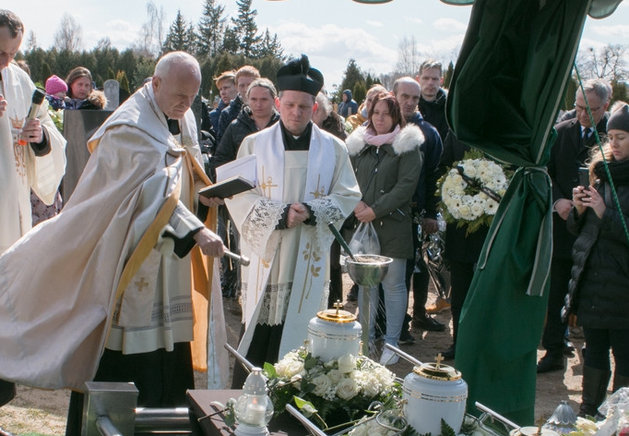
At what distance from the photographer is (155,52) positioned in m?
68.6

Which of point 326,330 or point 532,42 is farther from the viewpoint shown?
point 532,42

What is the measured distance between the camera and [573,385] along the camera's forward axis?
681 cm

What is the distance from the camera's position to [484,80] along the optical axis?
4.24 meters

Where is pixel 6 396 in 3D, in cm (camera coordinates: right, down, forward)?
(-168, 97, 473)

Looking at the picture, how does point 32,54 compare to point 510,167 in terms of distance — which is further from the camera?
point 32,54

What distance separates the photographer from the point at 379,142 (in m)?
7.01

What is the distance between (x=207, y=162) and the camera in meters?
8.46

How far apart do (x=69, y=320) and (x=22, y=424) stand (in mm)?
1466

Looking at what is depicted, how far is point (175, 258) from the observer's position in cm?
460

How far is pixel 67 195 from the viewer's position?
7.27 meters

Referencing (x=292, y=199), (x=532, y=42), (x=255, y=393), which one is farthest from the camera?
(x=292, y=199)

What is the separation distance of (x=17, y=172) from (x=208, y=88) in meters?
32.1

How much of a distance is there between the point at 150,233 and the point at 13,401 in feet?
7.75

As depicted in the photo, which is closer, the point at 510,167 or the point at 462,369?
the point at 462,369

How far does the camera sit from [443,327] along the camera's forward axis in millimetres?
8366

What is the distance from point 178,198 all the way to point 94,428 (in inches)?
47.4

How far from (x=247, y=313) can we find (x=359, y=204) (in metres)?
1.67

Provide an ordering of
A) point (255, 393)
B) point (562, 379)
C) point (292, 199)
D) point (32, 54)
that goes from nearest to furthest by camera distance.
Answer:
1. point (255, 393)
2. point (292, 199)
3. point (562, 379)
4. point (32, 54)

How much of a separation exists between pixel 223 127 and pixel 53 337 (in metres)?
5.09

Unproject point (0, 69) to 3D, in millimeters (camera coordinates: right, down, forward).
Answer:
(-1715, -807, 4815)

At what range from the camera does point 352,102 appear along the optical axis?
18.7 m

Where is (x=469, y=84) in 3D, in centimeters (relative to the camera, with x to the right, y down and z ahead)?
(73, -63, 421)
